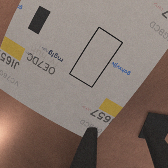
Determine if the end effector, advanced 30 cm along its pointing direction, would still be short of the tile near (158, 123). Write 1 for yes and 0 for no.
0
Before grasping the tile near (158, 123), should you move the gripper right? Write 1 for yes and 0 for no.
1
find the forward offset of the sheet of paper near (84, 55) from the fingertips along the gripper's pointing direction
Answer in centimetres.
roughly 12.7 cm
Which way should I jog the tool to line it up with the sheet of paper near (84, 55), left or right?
left
